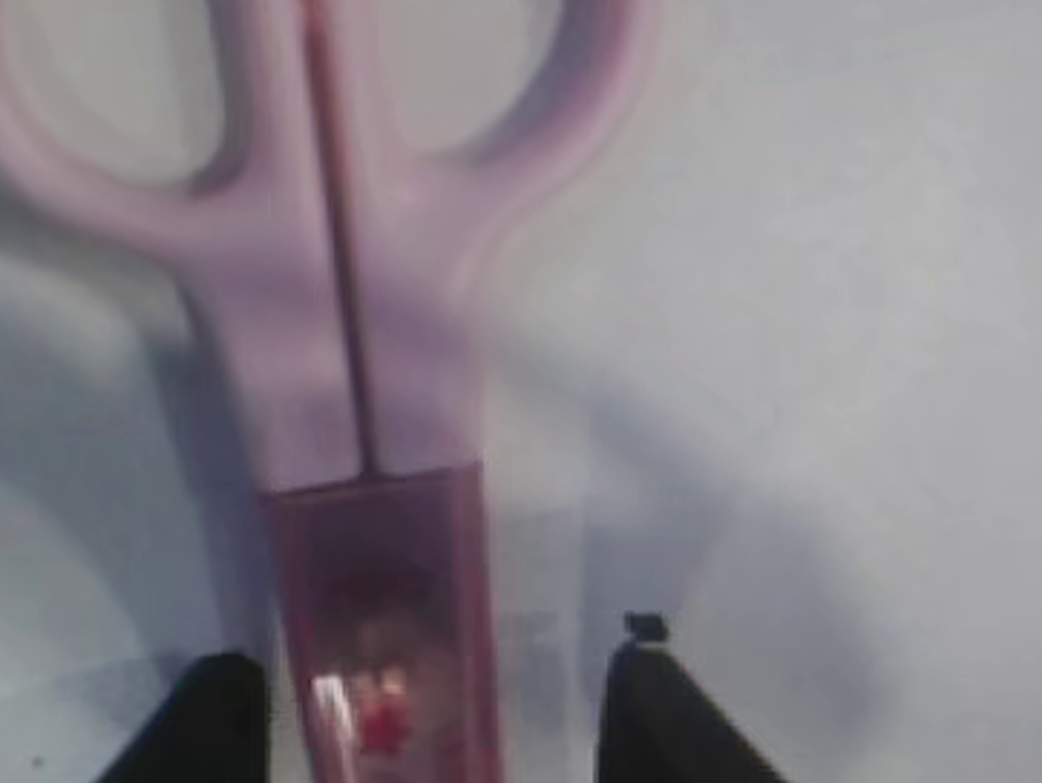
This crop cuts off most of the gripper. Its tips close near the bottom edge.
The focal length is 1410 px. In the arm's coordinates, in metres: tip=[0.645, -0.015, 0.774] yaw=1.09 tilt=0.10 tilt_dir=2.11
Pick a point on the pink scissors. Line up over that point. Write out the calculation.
Pink scissors: at (323, 312)
Going straight down, the gripper lands at: (434, 753)
Gap right in the image ≈ -0.009 m
Gap up in the image ≈ 0.038 m
Image right, in the arm's axes = (cos(yaw), sin(yaw)) = (cos(1.09), sin(1.09)) = (0.462, 0.887)
Image up, in the arm's axes = (-sin(yaw), cos(yaw)) = (-0.887, 0.462)
Move = gap right · image right + gap up · image up = -0.009 · (0.462, 0.887) + 0.038 · (-0.887, 0.462) = (-0.038, 0.010) m
New position = tip + move = (0.645, -0.015) + (-0.038, 0.010) = (0.607, -0.005) m
Length of the move = √((-0.038)² + 0.010²) = 0.039 m
Lined up already (within 0.02 m)? 0.039 ≥ 0.02, so no
